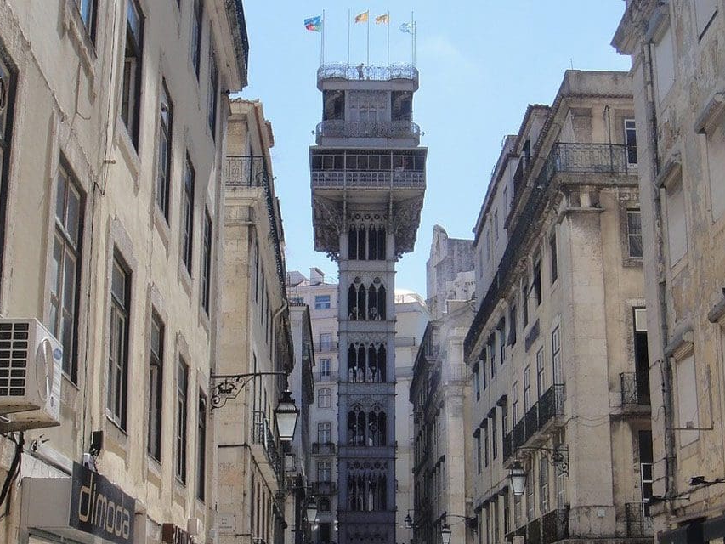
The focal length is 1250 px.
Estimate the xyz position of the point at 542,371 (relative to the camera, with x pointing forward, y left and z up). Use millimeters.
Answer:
(34191, -4951, -2744)

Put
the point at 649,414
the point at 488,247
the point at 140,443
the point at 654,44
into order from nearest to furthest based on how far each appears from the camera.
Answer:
1. the point at 140,443
2. the point at 654,44
3. the point at 649,414
4. the point at 488,247

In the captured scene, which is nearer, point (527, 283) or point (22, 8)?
point (22, 8)

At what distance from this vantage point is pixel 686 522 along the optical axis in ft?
61.8

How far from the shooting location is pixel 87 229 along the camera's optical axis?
10561 mm

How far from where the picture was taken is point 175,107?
15920 millimetres

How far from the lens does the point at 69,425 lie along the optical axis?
9951mm

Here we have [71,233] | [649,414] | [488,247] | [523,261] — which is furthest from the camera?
[488,247]

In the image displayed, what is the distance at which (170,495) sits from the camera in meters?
15.4

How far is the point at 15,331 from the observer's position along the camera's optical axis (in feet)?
24.3

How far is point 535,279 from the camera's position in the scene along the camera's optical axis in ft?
117

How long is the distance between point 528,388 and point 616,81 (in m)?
9.49

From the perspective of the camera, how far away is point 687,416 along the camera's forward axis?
19174mm

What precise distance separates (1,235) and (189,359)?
9327 mm

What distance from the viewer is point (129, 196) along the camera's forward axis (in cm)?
1259

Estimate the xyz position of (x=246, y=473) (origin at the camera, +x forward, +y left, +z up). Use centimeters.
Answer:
(2662, 249, -431)

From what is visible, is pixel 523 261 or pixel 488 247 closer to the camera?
pixel 523 261

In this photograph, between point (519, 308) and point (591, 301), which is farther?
point (519, 308)

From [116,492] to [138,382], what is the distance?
115 inches

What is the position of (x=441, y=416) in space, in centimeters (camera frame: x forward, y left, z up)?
(6192, -393, -721)

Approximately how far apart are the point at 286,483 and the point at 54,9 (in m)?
36.5

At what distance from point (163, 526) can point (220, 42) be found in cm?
921

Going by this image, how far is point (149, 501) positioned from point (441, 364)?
161ft
